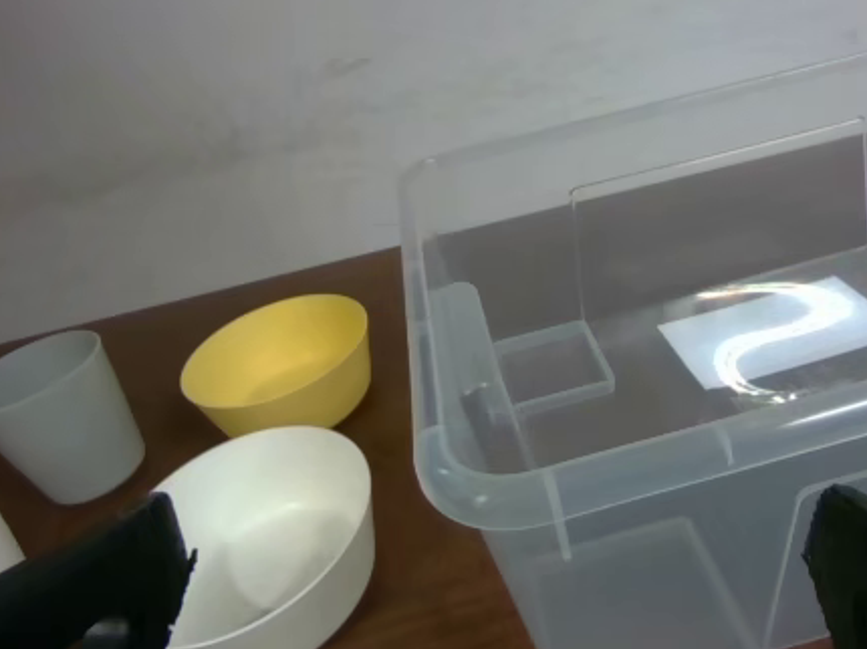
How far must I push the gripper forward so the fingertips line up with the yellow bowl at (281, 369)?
12.1 inches

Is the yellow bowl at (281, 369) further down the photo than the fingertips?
no

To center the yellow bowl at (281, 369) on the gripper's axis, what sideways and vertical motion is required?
6.0 inches to the left, then 6.7 inches down

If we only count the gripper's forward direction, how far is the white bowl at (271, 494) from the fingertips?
7.4 inches

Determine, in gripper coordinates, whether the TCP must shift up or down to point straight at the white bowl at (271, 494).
down

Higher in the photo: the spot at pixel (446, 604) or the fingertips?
the fingertips

